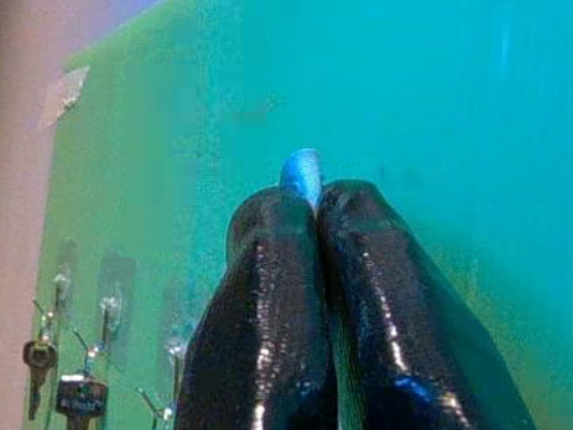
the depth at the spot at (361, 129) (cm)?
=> 14.9 cm
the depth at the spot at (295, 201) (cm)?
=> 8.8 cm
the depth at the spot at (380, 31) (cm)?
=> 14.6 cm
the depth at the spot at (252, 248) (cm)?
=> 7.4 cm
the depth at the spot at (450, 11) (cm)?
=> 12.9 cm
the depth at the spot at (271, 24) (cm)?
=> 19.5 cm
